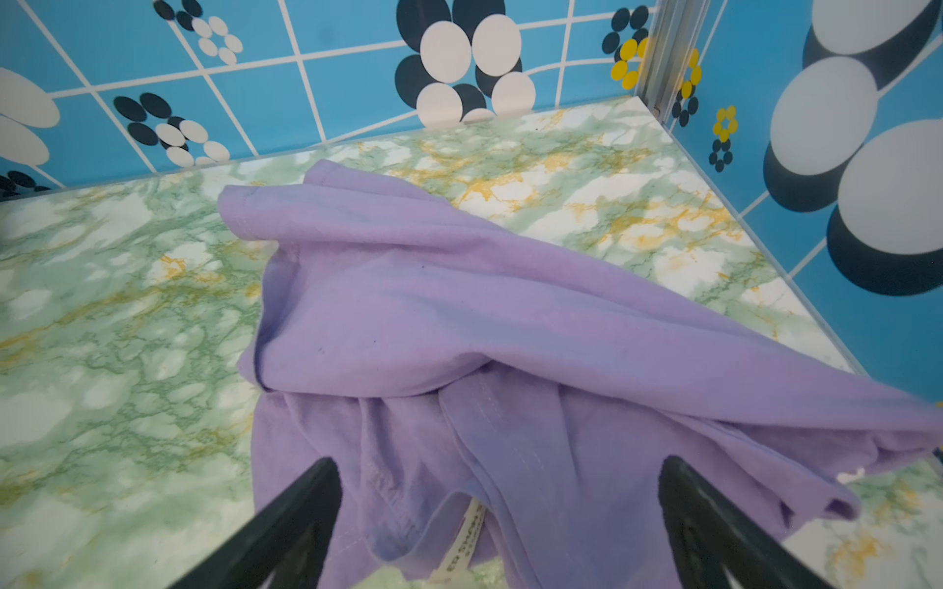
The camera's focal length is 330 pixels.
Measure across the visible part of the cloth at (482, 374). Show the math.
Actual size ~ 32.6 cm
Edge pixels: (243, 374), (851, 374)
Apparent size = 851 - 243 = 608 px
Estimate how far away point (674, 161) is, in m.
0.319
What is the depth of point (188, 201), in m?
0.330
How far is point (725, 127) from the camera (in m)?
0.342
